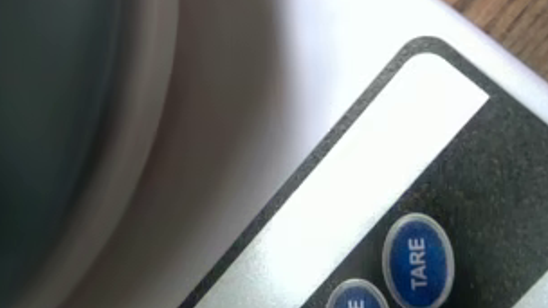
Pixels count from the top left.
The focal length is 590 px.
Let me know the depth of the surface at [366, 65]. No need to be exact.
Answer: around 4 inches
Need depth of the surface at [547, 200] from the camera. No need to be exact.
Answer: around 3 inches
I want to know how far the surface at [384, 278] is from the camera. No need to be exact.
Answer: around 4 inches
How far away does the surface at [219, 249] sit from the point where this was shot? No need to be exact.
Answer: around 4 inches
